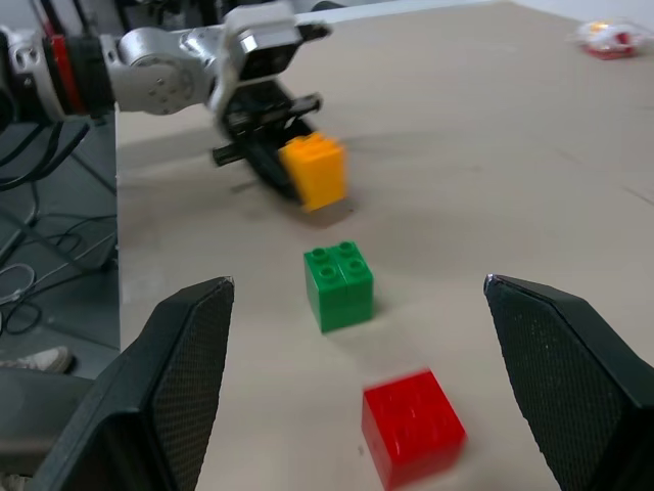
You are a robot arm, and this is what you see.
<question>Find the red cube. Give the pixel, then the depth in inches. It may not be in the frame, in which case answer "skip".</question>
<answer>(413, 428), 5.7 inches</answer>
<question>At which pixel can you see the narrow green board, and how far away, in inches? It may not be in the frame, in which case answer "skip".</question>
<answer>skip</answer>
